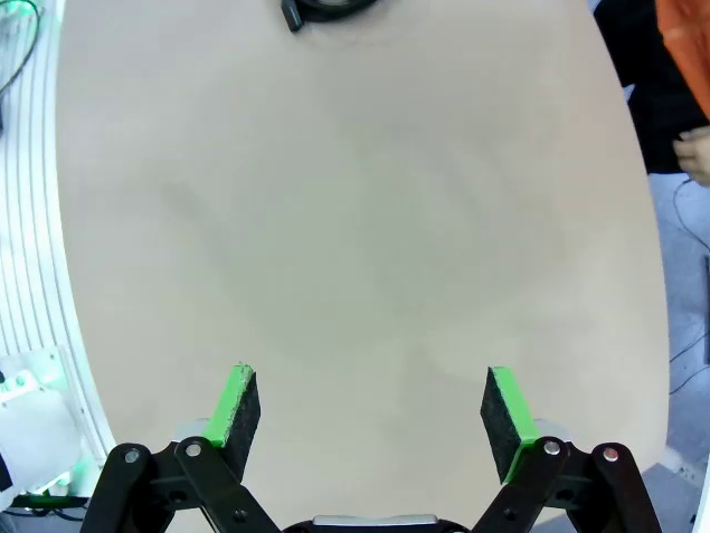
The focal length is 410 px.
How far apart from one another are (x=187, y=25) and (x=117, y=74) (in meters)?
0.085

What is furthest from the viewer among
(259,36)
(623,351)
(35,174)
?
(35,174)

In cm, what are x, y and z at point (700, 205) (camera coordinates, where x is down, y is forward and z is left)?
(-28.8, 132.3, -155.2)

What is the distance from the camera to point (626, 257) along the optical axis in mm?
351

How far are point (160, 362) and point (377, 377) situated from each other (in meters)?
0.196

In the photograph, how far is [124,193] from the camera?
0.327 meters

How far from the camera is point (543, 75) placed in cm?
34.4

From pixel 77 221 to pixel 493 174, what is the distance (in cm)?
39.3

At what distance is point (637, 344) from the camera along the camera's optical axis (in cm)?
35.4

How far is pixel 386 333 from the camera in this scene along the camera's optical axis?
1.118 feet

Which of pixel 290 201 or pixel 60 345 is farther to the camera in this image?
pixel 60 345

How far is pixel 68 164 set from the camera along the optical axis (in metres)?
0.323

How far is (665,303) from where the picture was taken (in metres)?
0.355

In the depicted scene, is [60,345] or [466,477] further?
[60,345]

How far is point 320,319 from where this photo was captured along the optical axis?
0.338m

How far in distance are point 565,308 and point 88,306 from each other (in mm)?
454

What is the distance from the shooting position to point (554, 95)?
13.56 inches

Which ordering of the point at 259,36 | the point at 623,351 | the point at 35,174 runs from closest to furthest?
the point at 259,36 → the point at 623,351 → the point at 35,174

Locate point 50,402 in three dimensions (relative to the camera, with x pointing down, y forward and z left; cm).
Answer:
(19.2, 43.8, 43.6)

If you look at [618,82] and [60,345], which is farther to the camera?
[60,345]

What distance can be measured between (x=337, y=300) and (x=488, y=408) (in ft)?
0.728

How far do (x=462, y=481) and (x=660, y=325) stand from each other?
0.903 feet

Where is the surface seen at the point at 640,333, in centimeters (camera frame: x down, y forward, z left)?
(7.0, 35.4, -30.6)
